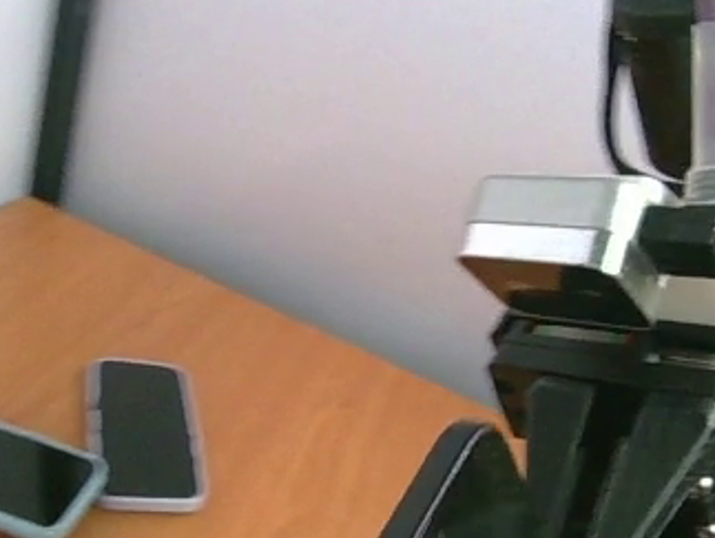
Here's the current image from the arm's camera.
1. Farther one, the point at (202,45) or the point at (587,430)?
point at (202,45)
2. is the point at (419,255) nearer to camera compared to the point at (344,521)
no
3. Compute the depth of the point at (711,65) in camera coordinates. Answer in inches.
8.2
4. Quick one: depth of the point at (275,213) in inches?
33.9
